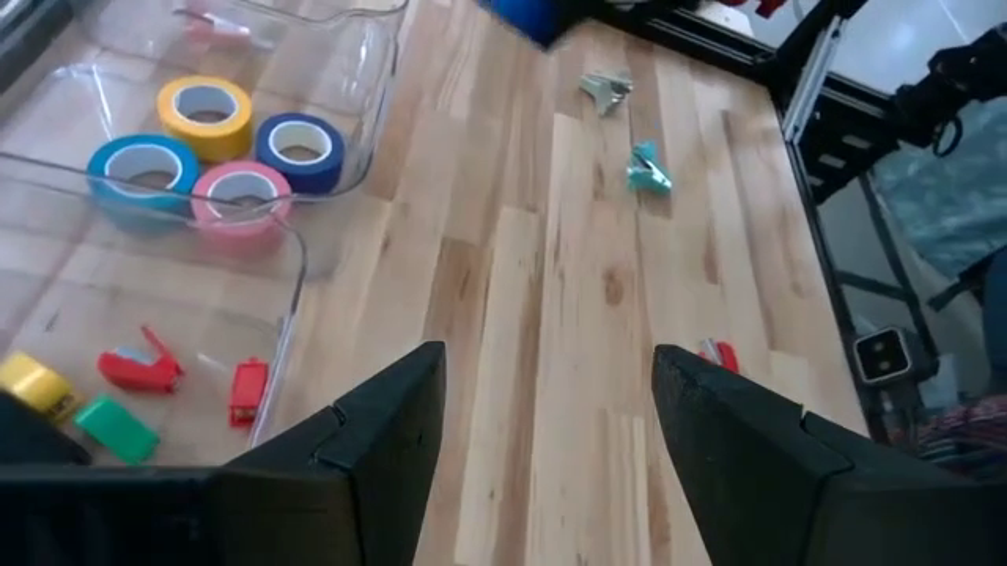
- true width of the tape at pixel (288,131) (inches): 2.4
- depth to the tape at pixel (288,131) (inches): 15.2
